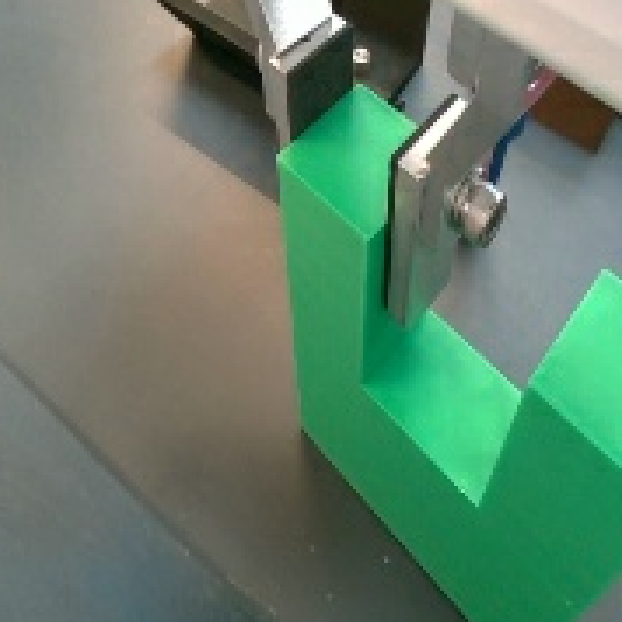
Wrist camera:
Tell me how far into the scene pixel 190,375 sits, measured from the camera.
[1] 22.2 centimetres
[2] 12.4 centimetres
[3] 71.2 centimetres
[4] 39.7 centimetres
1
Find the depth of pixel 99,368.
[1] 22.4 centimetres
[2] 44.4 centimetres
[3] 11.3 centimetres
1
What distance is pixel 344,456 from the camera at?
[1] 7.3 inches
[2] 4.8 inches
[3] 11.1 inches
1
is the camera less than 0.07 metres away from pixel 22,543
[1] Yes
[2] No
2
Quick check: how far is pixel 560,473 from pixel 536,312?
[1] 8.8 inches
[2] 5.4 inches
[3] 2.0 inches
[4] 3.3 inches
2
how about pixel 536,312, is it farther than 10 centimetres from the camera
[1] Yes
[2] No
1
